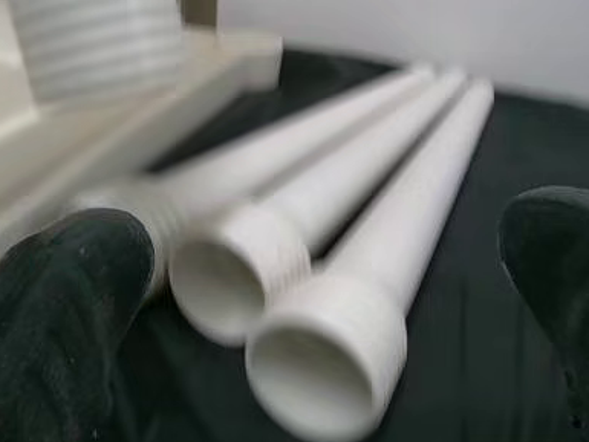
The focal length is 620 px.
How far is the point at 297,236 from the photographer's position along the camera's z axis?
0.246m

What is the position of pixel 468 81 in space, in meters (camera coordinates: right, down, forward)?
(0.155, -0.124, 0.548)

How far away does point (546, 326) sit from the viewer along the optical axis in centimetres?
9.4

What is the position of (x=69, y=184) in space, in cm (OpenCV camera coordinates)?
(-10.5, -1.7, 28.6)

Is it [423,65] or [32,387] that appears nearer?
[32,387]

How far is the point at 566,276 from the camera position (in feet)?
0.283

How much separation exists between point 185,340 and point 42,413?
17.1 cm

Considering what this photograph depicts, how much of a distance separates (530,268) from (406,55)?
502 millimetres

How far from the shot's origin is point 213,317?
0.771 feet

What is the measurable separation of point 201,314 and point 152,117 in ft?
0.549

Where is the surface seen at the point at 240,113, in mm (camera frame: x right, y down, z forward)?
(-40, -80, 455)

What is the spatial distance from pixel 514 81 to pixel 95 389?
0.542 meters

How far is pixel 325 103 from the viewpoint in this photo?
1.621ft

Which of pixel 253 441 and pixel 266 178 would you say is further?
pixel 266 178

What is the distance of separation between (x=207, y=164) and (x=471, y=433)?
18.1 centimetres

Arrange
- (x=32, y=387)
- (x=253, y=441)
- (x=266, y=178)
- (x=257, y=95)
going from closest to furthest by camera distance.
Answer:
(x=32, y=387)
(x=253, y=441)
(x=266, y=178)
(x=257, y=95)

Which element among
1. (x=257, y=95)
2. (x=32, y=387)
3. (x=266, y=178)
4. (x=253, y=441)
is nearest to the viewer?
(x=32, y=387)

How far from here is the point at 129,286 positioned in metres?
0.089

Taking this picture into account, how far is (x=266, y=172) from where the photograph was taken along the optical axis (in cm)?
32.2

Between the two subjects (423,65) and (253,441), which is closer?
(253,441)

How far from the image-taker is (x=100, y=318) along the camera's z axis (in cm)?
7.9

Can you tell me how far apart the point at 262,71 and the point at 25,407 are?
46.5cm

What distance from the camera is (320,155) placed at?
0.350 m
